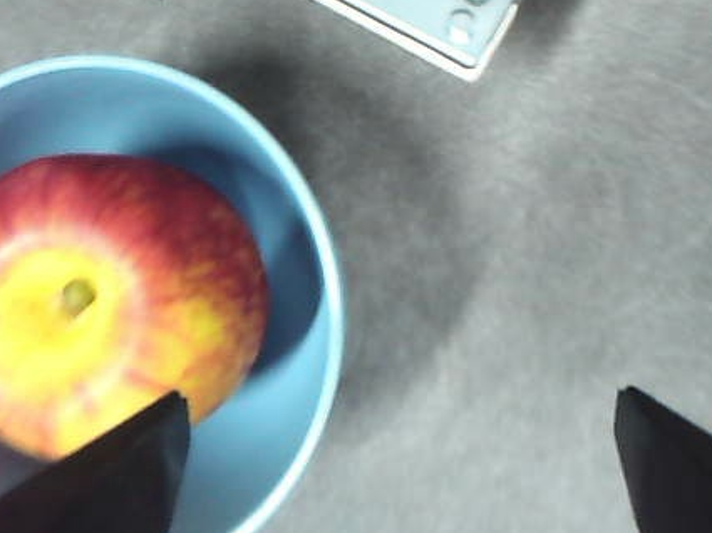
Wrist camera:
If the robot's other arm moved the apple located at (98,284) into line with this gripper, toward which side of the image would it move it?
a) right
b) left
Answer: a)
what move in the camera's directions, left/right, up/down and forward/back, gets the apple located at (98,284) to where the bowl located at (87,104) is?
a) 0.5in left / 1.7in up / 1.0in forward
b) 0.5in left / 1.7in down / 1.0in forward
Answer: a)
